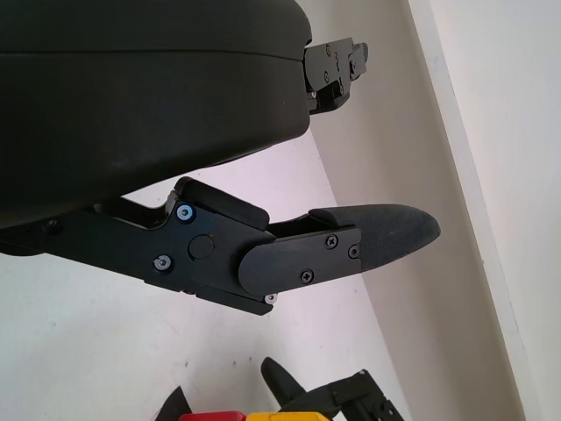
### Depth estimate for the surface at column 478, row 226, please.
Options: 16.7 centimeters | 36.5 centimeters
36.5 centimeters

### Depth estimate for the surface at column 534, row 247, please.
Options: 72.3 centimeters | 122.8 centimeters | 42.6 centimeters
42.6 centimeters

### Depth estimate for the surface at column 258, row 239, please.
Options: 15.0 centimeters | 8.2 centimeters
8.2 centimeters

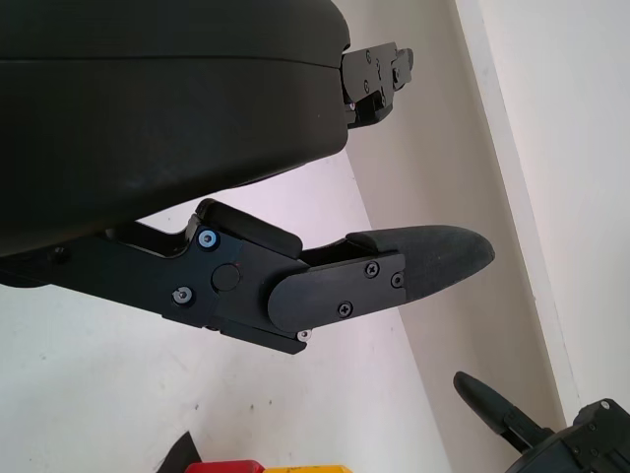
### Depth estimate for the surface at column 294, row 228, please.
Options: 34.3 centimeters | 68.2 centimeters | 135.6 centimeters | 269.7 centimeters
34.3 centimeters

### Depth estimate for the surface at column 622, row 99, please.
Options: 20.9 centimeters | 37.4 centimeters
37.4 centimeters

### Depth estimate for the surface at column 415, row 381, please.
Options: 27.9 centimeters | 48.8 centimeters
48.8 centimeters

